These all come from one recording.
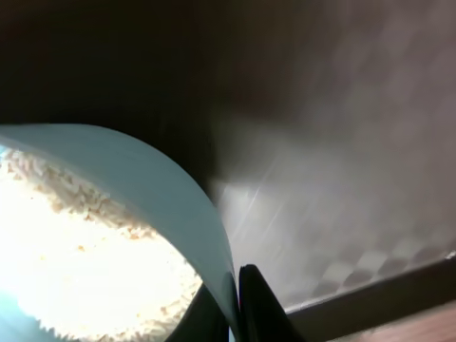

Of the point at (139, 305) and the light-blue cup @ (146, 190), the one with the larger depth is the point at (139, 305).
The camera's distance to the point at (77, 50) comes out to 104 mm.
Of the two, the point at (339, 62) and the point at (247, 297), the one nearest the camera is the point at (247, 297).
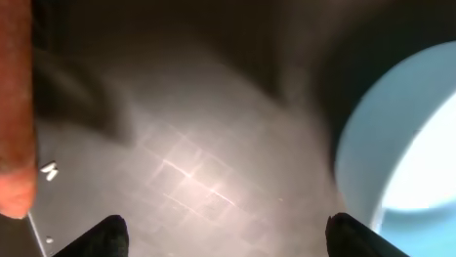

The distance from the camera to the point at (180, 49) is 112 mm.
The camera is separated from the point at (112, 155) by 123 mm.
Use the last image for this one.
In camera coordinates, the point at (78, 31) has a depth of 103 mm.
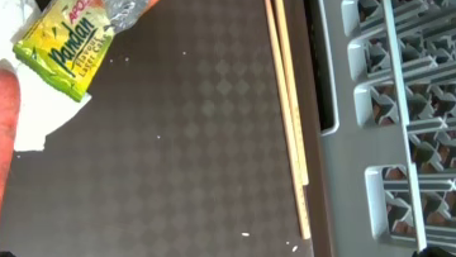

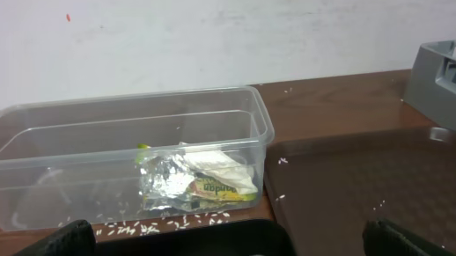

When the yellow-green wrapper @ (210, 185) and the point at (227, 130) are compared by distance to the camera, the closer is the yellow-green wrapper @ (210, 185).
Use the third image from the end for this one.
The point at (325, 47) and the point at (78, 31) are 90 mm apart.
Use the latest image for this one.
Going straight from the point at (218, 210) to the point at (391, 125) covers 321 mm.
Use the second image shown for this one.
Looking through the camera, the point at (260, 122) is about 130 mm away.
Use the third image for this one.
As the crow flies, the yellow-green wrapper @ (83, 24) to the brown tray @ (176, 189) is 142 mm.
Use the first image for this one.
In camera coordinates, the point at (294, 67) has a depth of 110 mm.
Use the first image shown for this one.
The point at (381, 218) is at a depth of 137 mm.
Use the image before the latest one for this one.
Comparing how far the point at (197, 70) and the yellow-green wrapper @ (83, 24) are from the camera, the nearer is the yellow-green wrapper @ (83, 24).
